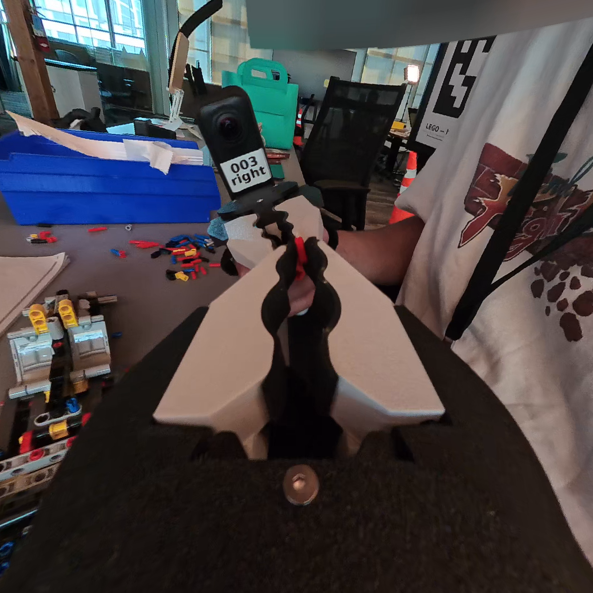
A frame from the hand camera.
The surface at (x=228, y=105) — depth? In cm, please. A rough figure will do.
About 21 centimetres
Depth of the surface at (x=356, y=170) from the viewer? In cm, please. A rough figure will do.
About 119 centimetres
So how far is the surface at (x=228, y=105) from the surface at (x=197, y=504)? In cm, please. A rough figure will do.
About 25 centimetres
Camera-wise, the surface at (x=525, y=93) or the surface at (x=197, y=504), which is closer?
The surface at (x=197, y=504)
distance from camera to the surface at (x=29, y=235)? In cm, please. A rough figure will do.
About 41 centimetres
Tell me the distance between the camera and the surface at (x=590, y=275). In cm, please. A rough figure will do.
About 17 centimetres
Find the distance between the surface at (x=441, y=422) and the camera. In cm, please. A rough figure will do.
About 6 centimetres
